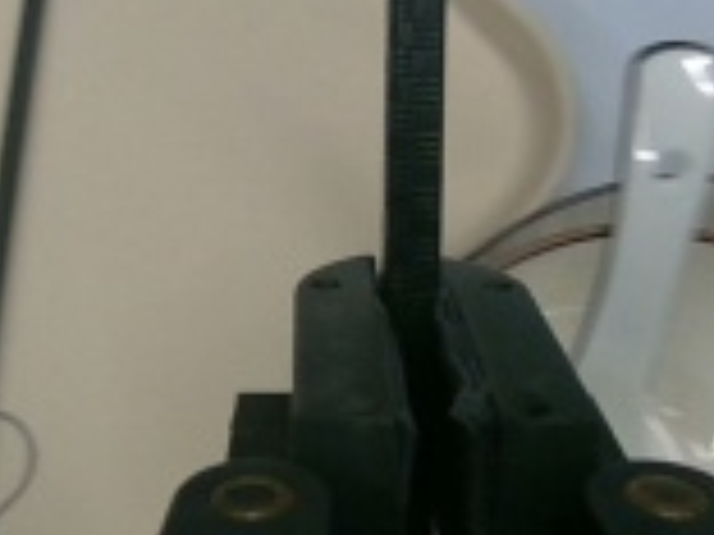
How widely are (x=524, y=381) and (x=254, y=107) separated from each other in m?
0.18

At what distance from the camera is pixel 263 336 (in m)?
0.24

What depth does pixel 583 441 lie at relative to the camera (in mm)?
75

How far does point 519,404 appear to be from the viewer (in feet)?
0.25

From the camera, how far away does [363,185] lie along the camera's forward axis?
0.25 meters

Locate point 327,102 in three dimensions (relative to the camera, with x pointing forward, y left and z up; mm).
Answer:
(253, 8, 42)

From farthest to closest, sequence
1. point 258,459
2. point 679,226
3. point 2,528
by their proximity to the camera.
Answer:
1. point 2,528
2. point 679,226
3. point 258,459

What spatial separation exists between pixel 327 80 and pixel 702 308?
10.7 cm

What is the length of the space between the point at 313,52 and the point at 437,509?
0.18 metres

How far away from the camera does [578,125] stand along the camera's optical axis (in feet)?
0.85

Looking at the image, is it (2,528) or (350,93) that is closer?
(2,528)

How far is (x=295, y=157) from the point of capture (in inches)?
9.86

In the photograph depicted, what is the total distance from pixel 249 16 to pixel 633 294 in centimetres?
12.3

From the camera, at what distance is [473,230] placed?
253 millimetres

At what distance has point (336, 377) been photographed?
8.1 cm

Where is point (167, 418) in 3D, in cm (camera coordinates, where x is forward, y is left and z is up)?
(24.0, 4.6, -3.7)

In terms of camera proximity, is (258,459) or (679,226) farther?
(679,226)

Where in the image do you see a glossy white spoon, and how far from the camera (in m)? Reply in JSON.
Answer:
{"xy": [661, 226], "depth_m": 0.180}
